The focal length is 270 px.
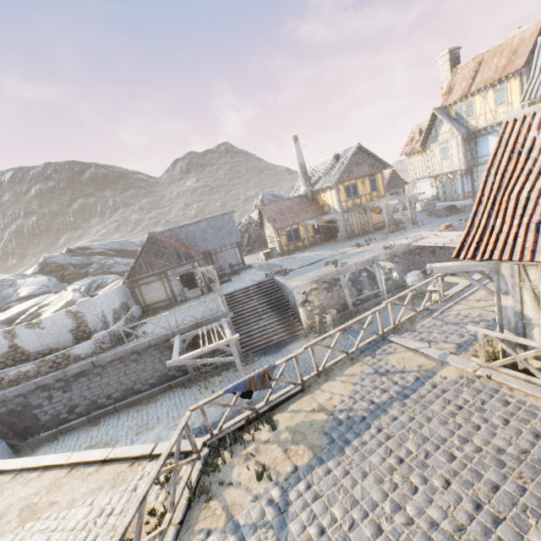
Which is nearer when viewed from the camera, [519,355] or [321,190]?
[519,355]

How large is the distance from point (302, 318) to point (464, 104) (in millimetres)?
23846

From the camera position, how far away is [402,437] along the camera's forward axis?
5852 millimetres

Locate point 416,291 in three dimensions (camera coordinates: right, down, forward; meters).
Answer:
(9.73, 1.38, 18.05)

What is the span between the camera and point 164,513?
554cm

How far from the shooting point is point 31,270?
33.5 m

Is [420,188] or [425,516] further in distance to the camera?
[420,188]

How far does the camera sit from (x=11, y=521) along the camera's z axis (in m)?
6.48

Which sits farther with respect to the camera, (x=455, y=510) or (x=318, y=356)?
(x=318, y=356)

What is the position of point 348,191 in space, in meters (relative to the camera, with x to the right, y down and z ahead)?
(8.00, -8.09, 27.69)

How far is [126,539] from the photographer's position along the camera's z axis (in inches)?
211

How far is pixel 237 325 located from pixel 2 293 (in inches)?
889

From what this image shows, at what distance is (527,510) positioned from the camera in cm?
417

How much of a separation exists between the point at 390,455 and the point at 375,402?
1.46 meters

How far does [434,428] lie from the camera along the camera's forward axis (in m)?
5.86

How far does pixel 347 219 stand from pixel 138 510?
2737cm

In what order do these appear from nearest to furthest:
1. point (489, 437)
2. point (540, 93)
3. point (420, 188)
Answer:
point (489, 437) < point (540, 93) < point (420, 188)

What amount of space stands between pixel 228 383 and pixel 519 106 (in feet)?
93.8

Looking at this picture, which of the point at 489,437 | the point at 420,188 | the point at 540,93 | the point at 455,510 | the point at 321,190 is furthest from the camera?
the point at 420,188

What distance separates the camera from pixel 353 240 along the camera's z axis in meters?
27.3

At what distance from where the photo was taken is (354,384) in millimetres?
7797

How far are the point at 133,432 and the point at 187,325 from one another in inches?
232

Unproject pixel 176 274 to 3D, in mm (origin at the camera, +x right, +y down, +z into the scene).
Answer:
(-7050, 285, 20234)
